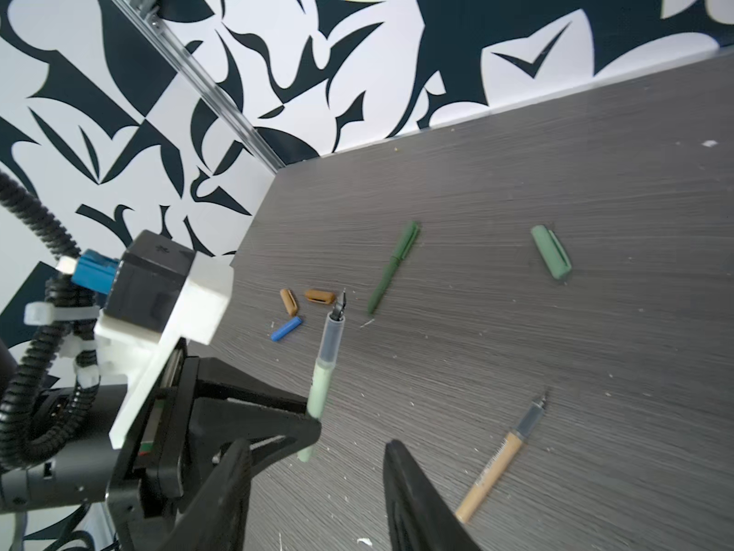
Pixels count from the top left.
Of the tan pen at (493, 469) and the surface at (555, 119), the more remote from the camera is the surface at (555, 119).
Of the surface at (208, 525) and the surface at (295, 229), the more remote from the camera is the surface at (295, 229).
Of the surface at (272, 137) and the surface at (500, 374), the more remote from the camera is the surface at (272, 137).
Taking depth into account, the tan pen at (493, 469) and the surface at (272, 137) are 30.1 inches apart.
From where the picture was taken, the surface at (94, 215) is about 20.6 inches away.
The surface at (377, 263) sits 18.1 inches from the camera.
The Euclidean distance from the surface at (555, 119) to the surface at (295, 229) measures 17.1 inches.
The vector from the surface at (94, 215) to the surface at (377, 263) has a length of 21.7 inches.
